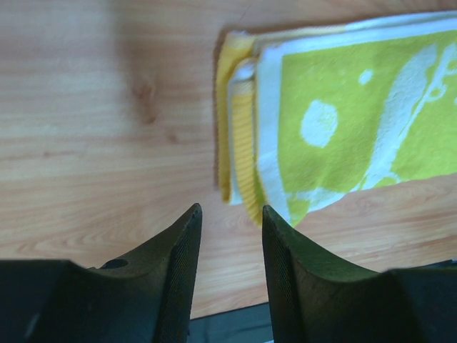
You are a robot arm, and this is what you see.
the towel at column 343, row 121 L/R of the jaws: Right
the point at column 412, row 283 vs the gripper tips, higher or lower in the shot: Lower
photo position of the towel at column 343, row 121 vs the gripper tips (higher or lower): Higher
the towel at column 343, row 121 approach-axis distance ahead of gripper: 2.9 inches
